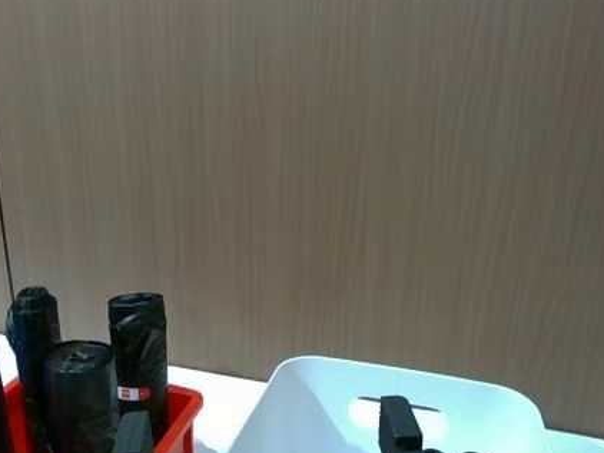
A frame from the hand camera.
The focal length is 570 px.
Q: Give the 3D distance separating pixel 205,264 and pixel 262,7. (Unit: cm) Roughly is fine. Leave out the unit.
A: 27
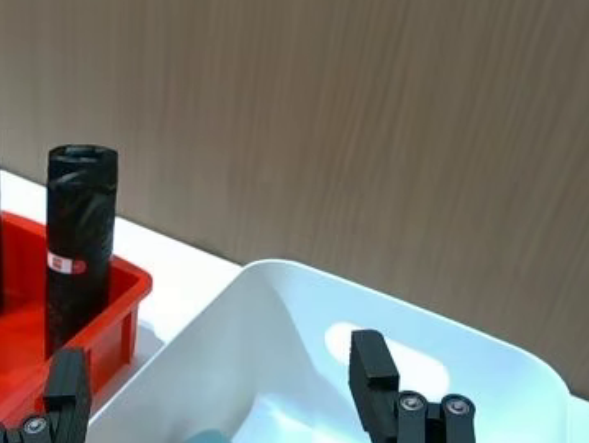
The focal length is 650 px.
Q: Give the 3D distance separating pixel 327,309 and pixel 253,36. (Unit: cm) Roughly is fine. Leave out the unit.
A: 23
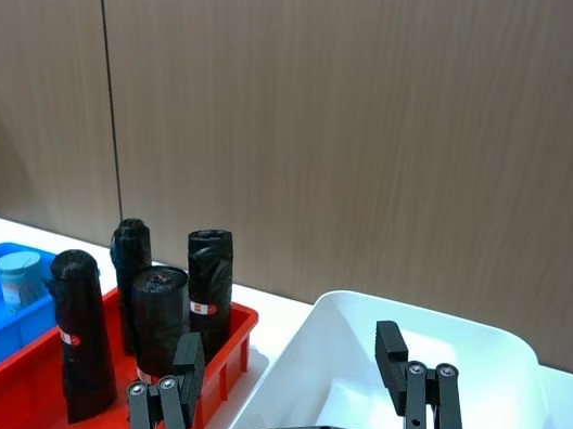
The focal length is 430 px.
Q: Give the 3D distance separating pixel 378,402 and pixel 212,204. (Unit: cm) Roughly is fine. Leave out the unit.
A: 35
